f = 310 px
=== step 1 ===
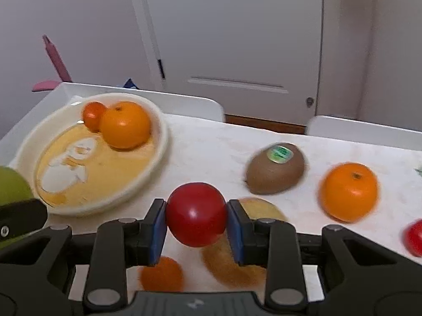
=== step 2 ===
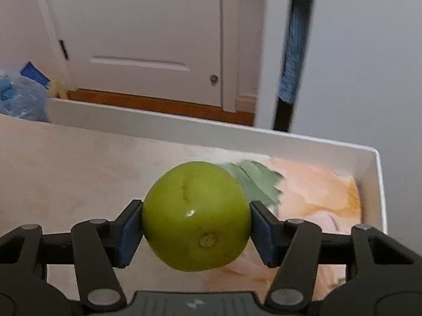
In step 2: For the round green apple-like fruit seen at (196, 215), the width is 0.043 m.
